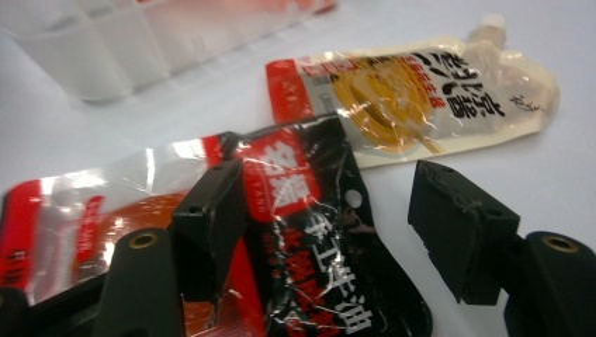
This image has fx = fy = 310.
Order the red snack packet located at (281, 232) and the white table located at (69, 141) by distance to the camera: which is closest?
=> That's the red snack packet.
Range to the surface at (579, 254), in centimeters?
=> 6.1 centimeters from the camera.
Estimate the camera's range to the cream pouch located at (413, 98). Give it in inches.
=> Around 6.4 inches.
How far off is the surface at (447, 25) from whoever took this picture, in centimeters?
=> It's about 23.4 centimeters away.
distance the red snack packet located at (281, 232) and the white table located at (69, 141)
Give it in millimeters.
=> Roughly 140 millimeters in a straight line.
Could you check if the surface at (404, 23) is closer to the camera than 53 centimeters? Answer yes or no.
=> Yes.
